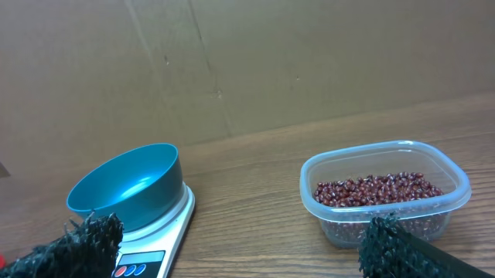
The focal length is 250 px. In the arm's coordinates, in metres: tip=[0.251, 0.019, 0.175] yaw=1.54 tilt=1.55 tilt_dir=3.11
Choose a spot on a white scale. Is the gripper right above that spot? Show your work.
White scale: at (150, 244)
Where the gripper would land: below the image
Gap right in the image ≈ -0.178 m
Gap up in the image ≈ 0.175 m
Image right, in the arm's axes = (cos(yaw), sin(yaw)) = (cos(1.54), sin(1.54)) = (0.031, 1.000)
Image up, in the arm's axes = (-sin(yaw), cos(yaw)) = (-1.000, 0.031)
Move = gap right × image right + gap up × image up = -0.178 × (0.031, 1.000) + 0.175 × (-1.000, 0.031) = (-0.181, -0.173) m
Target = tip + move = (0.251, 0.019) + (-0.181, -0.173) = (0.070, -0.154) m
Length of the move = √((-0.181)² + (-0.173)²) = 0.250 m
Lined up (within 0.02 m)? 0.250 ≥ 0.02, so no
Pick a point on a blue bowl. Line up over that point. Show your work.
Blue bowl: at (131, 199)
Where the gripper would land: below the image
Gap right in the image ≈ -0.173 m
Gap up in the image ≈ 0.180 m
Image right, in the arm's axes = (cos(yaw), sin(yaw)) = (cos(1.54), sin(1.54)) = (0.031, 1.000)
Image up, in the arm's axes = (-sin(yaw), cos(yaw)) = (-1.000, 0.031)
Move = gap right × image right + gap up × image up = -0.173 × (0.031, 1.000) + 0.180 × (-1.000, 0.031) = (-0.185, -0.167) m
Target = tip + move = (0.251, 0.019) + (-0.185, -0.167) = (0.066, -0.148) m
Length of the move = √((-0.185)² + (-0.167)²) = 0.249 m
Lined up already (within 0.02 m)? 0.249 ≥ 0.02, so no
